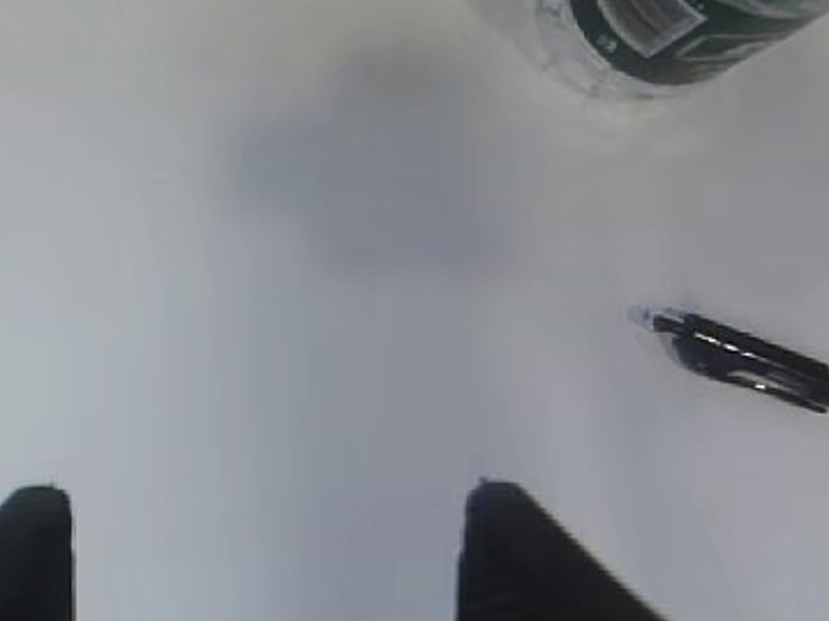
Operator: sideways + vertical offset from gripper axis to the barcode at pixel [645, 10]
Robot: The alignment correction needed for the barcode at pixel [645, 10] in the gripper's frame is 98 millimeters to the right and 29 millimeters up.
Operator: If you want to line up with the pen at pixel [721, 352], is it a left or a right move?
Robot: Going by the photo, right.
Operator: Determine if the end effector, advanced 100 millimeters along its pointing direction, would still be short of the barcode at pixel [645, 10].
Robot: Yep
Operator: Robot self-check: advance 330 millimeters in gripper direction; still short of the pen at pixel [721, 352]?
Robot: Nope
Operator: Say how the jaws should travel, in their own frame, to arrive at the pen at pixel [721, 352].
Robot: The hand-frame displacement from the fingertips to the pen at pixel [721, 352] is 136 millimeters to the right, 71 millimeters down and 205 millimeters forward.
